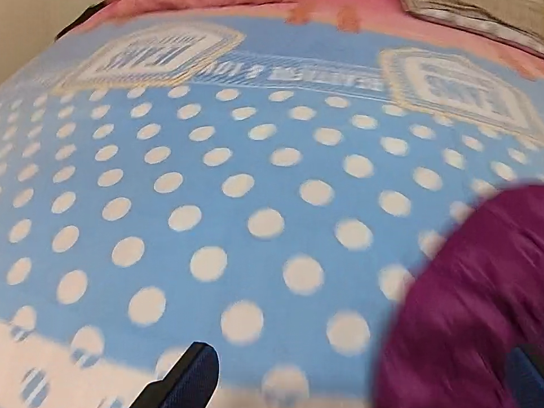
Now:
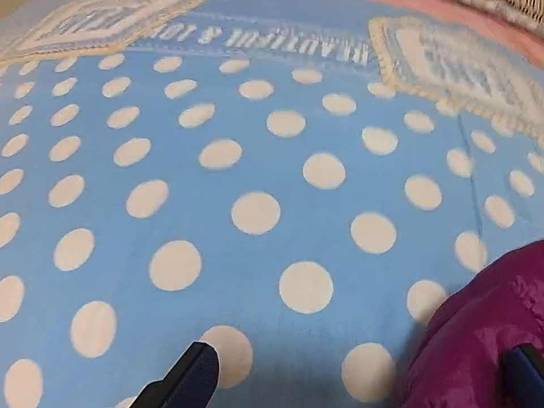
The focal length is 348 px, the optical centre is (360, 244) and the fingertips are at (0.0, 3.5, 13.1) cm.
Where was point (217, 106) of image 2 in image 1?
[276, 126]
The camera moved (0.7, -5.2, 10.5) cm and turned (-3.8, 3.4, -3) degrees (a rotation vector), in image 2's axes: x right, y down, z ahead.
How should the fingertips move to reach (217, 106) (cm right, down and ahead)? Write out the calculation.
Same point in image 1: (276, 126)
Lens distortion: too large to triangulate
Depth ≈ 25.6 cm
Right of the camera ≈ -12.0 cm
Down from the camera ≈ -11.5 cm
Offset = (right, down, depth) - fingertips = (-12.0, -11.5, 25.6) - (0.0, 3.5, 13.1) = (-12.0, -15.0, 12.5) cm
Between the fingers? no
